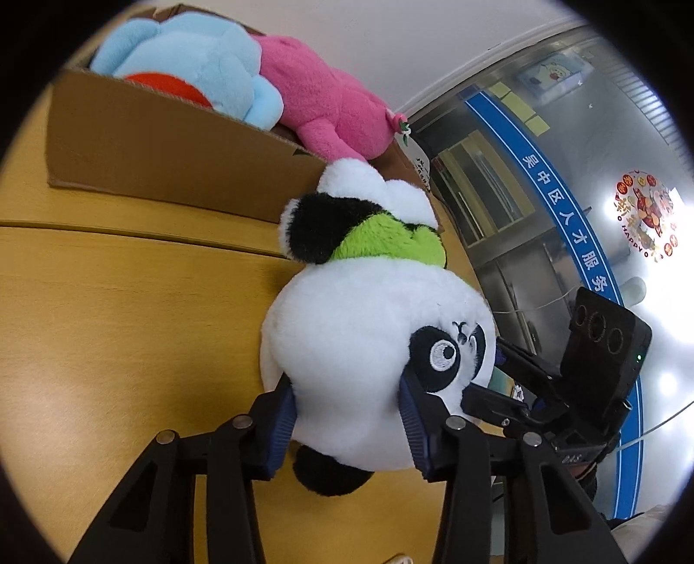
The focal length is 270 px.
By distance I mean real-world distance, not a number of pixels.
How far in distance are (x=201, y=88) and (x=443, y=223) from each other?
796 mm

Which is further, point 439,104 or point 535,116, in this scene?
point 439,104

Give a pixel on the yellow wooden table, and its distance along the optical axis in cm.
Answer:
(130, 326), 12.8 cm

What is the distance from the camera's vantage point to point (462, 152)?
85.4cm

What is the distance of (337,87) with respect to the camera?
11.08 inches

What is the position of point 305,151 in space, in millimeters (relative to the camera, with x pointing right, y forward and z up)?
(-29, 167, 101)

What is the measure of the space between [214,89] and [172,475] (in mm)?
204

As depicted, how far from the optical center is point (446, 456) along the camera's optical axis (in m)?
0.062

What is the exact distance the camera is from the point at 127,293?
0.133 m

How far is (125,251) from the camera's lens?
13.7 cm

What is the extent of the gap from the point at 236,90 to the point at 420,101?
3.377 ft

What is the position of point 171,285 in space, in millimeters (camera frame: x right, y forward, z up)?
(-125, 160, 7)

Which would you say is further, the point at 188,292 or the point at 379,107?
the point at 379,107

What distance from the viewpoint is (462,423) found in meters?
0.070

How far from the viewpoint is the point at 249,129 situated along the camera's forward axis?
0.135 meters

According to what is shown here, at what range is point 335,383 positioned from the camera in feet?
0.335

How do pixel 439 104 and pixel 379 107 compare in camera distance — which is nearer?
pixel 379 107

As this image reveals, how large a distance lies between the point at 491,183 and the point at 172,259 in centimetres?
97.0
